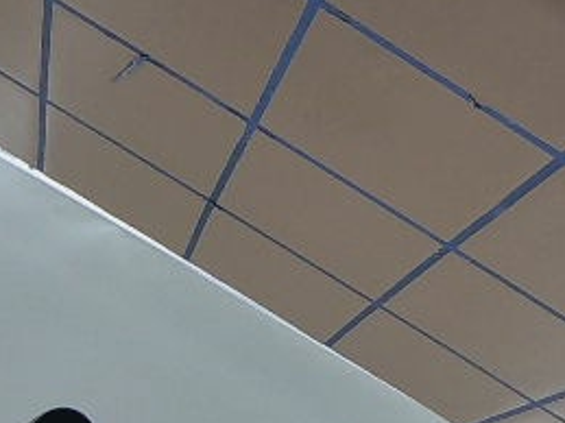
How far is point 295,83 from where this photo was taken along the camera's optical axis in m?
0.930

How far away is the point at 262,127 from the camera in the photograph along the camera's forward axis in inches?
40.62

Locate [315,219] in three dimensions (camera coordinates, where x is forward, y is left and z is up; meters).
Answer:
(1.147, -0.037, -0.009)

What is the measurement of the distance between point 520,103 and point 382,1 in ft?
0.445

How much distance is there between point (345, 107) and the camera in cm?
92.3

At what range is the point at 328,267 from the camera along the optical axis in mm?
1240

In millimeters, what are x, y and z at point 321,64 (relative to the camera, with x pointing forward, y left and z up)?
(885, -34, 129)

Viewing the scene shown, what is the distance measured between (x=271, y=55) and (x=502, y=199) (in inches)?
9.75

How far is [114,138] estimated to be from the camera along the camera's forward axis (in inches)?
48.60

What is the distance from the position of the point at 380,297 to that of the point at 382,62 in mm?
463

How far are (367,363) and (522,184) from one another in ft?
2.049

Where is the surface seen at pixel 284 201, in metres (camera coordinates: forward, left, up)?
(1.147, -0.003, 0.011)

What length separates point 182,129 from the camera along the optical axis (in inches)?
44.36

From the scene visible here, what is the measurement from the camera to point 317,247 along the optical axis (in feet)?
3.955

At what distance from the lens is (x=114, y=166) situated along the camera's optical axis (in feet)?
4.292

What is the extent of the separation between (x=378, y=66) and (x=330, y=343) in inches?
27.20

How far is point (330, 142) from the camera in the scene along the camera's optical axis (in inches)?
38.96

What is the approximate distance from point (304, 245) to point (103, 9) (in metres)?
0.385
